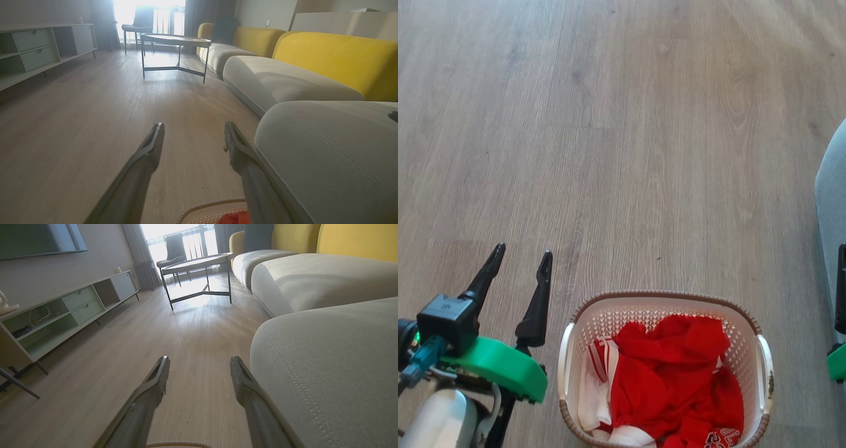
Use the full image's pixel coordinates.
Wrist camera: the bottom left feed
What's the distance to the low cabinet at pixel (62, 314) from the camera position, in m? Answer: about 1.373 m
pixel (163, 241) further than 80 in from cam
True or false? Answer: true
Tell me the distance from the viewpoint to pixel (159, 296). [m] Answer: about 2.574 m
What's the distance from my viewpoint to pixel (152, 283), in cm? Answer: about 325.0 cm
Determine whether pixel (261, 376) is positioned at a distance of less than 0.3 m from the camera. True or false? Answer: false
